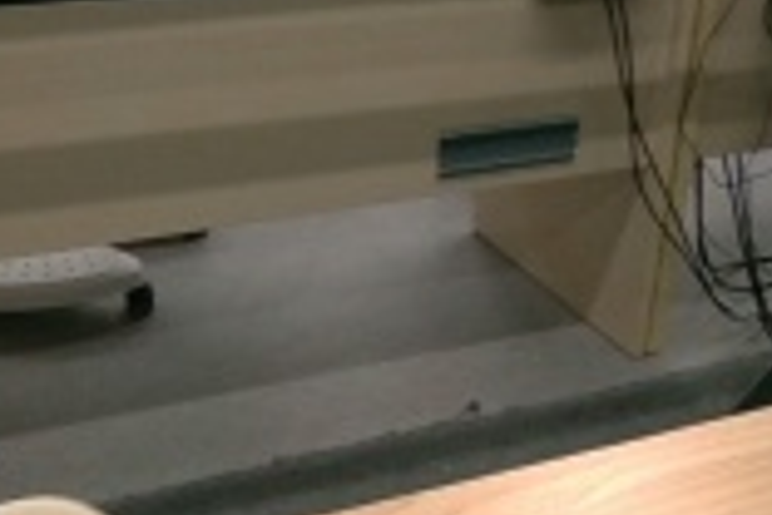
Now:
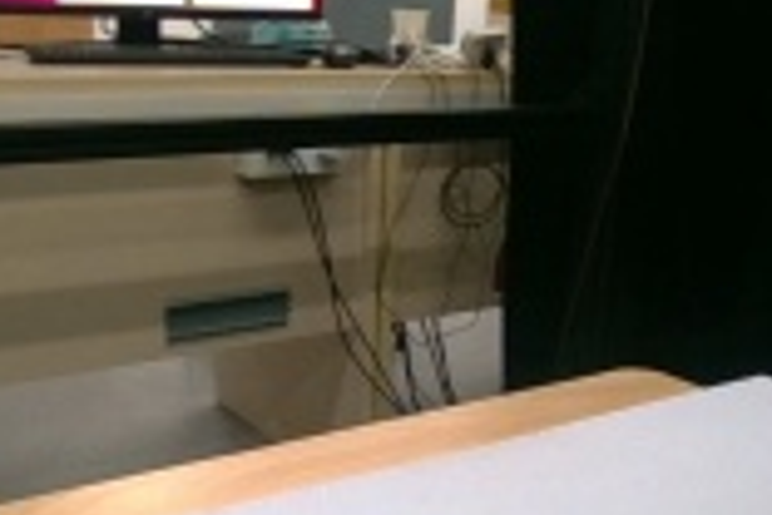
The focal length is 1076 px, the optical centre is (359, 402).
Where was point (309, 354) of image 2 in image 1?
[592, 189]
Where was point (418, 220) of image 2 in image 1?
[736, 37]
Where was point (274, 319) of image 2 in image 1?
[558, 154]
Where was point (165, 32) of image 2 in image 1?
out of view
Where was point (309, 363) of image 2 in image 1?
[590, 199]
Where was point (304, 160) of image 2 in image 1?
out of view
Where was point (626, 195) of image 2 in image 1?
out of view
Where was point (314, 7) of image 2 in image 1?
out of view
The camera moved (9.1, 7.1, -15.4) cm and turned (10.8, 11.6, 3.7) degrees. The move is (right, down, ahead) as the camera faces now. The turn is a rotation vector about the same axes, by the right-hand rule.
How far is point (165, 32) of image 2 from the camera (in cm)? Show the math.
Match in image 1: out of view, so can't triangulate
Estimated depth ≈ 192.0 cm
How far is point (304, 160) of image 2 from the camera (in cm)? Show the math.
Match in image 1: out of view, so can't triangulate
Estimated depth ≈ 164.2 cm
